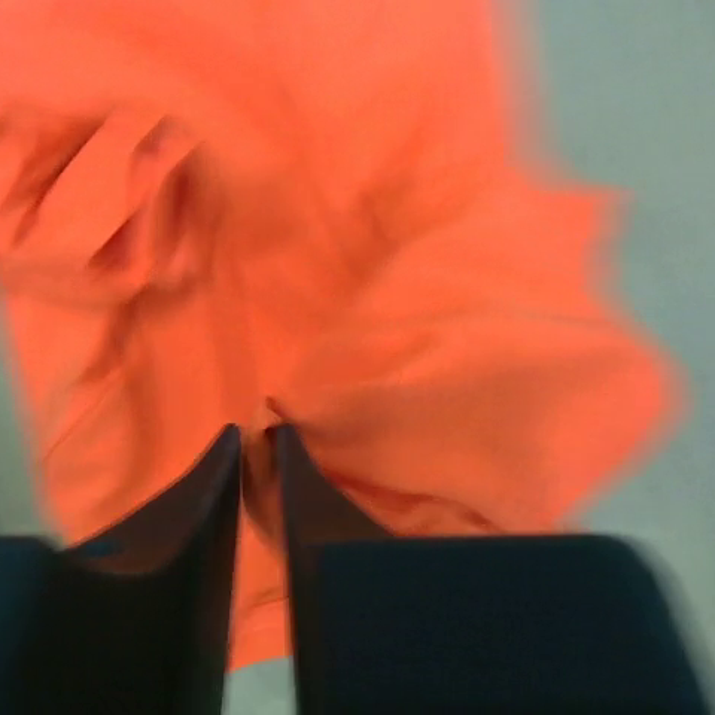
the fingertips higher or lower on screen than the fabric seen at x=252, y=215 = Lower.
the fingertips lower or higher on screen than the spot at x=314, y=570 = Higher.
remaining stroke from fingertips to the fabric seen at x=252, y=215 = 4.4 in.
